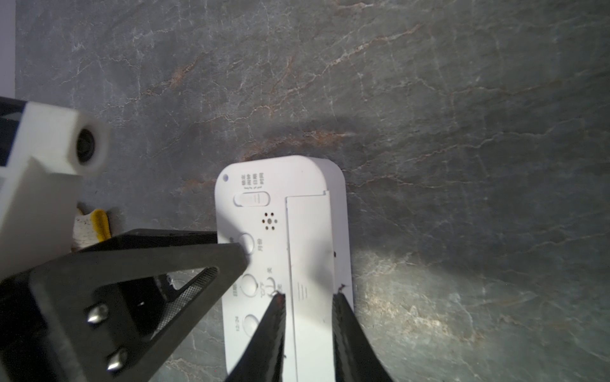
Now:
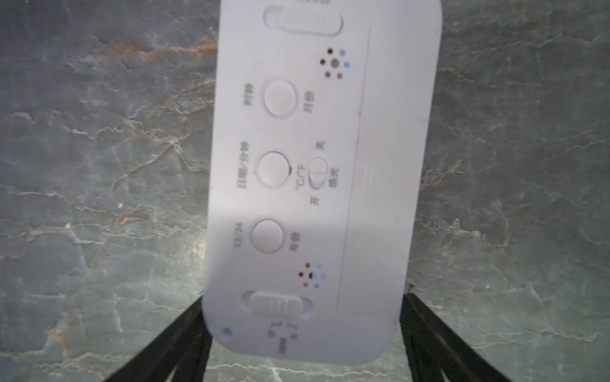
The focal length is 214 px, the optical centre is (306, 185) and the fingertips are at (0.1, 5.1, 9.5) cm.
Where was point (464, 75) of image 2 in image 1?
[402, 180]
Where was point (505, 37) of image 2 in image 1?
[438, 143]
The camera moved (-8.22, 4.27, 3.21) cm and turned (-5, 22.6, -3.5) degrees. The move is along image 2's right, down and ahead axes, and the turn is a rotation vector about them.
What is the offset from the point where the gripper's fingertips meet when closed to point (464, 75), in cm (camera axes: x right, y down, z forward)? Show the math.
Same point in image 1: (402, 180)
Lens distortion: small
Corrected for the turn = (402, 180) rotated by (5, -22.6, 3.5) degrees = (313, 165)
Parallax in x = 313 - 464 = -151 px
Pixels from centre = 313 - 306 = 7 px
Depth = (focal length × move right - pixels from centre × move ahead) / parallax = (214 × (-8.22) - 7 × 3.21) / (-151) = (-1759.08 - 22.47) / (-151) = -1781.55 / (-151) = 11.8 cm
Right of the camera ≈ 8.7 cm
Down from the camera ≈ -5.7 cm
From the fingertips = (right, down, depth) - fingertips = (8.7, -5.7, 11.8) - (0.1, 5.1, 9.5) = (8.6, -10.8, 2.3) cm
Would the fingertips close on that exact spot? no
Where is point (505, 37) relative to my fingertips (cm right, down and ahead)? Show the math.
Same point in image 1: (438, 143)
Lens distortion: small
Corrected for the turn = (438, 143) rotated by (5, -22.6, 3.5) degrees = (344, 135)
Parallax in x = 344 - 505 = -161 px
Pixels from centre = 344 - 306 = 38 px
Depth = (focal length × move right - pixels from centre × move ahead) / parallax = (214 × (-8.22) - 38 × 3.21) / (-161) = (-1759.08 - 121.98) / (-161) = -1881.06 / (-161) = 11.7 cm
Right of the camera ≈ 10.9 cm
Down from the camera ≈ -7.6 cm
From the fingertips = (right, down, depth) - fingertips = (10.9, -7.6, 11.7) - (0.1, 5.1, 9.5) = (10.8, -12.7, 2.2) cm
Would the fingertips close on that exact spot? no
